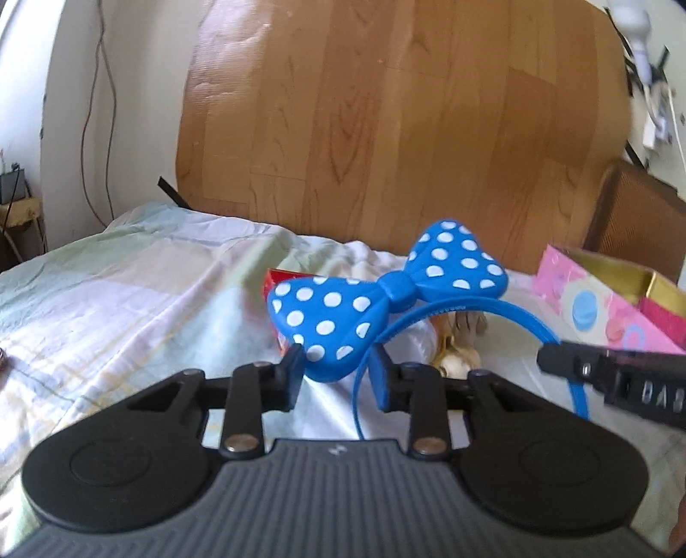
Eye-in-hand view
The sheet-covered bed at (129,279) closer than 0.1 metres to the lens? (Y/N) N
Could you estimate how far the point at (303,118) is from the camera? 0.420 metres
